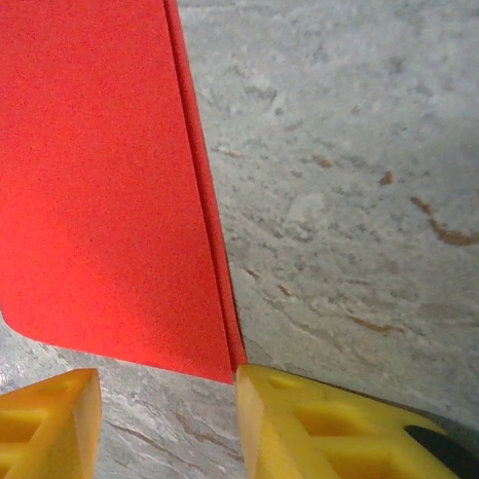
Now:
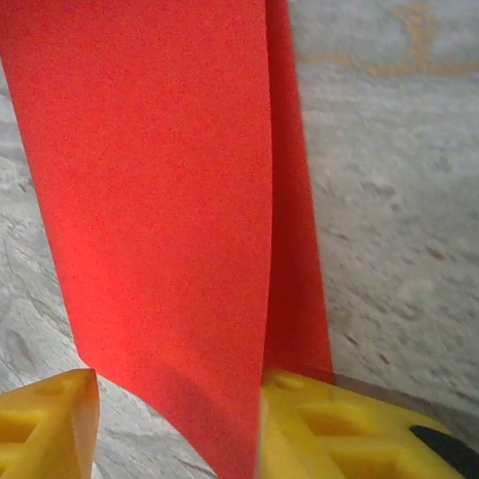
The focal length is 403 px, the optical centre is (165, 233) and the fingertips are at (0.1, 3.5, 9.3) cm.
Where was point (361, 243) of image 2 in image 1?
[250, 159]
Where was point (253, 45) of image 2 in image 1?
out of view
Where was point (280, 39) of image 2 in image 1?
out of view
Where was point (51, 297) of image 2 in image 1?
out of view
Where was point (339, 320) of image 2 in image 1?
[238, 251]
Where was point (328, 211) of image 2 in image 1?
[215, 126]
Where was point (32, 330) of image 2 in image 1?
out of view
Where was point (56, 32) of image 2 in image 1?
out of view
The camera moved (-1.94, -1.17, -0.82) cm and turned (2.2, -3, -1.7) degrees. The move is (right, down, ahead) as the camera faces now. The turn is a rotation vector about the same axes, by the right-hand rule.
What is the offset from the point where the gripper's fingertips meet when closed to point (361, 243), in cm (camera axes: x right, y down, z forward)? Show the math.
In image 1: (250, 159)
Lens distortion: small
With the camera's turn undone = (250, 159) rotated by (-2.2, 3, 1.7) degrees = (274, 177)
Parallax in x = 274 - 361 = -87 px
Pixels from centre = 274 - 165 = 109 px
Depth = (focal length * move right - pixels from centre * move ahead) / parallax = (403 * (-1.94) - 109 * (-0.82)) / (-87) = (-781.82 - (-89.38)) / (-87) = -692.44 / (-87) = 8.0 cm
Right of the camera = (x - centre x) * depth / focal length = (361 - 165) * 8.0 / 403 = 3.9 cm
Down from the camera = (y - centre y) * depth / focal length = (243 - 233) * 8.0 / 403 = 0.2 cm
Offset = (right, down, depth) - fingertips = (3.9, 0.2, 8.0) - (0.1, 3.5, 9.3) = (3.8, -3.3, -1.3) cm
Between the fingers? no
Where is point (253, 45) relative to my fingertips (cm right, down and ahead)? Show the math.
In image 1: out of view, so can't triangulate
Depth: about 7.7 cm
Right of the camera = (x - centre x) * depth / focal length = (253 - 165) * 7.7 / 403 = 1.7 cm
Down from the camera = (y - centre y) * depth / focal length = (45 - 233) * 7.7 / 403 = -3.6 cm
Offset = (right, down, depth) - fingertips = (1.7, -3.6, 7.7) - (0.1, 3.5, 9.3) = (1.6, -7.1, -1.6) cm
Between the fingers? no
